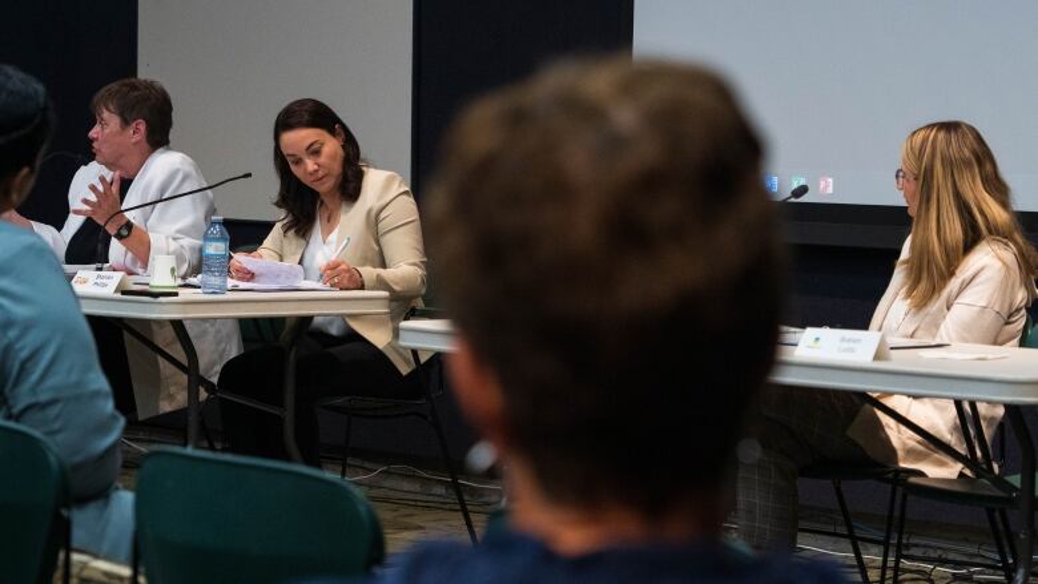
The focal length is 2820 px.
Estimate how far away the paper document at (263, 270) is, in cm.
725.1
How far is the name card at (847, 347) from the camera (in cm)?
507.7
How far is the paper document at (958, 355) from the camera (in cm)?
521.7
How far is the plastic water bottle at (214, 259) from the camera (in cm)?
676.9
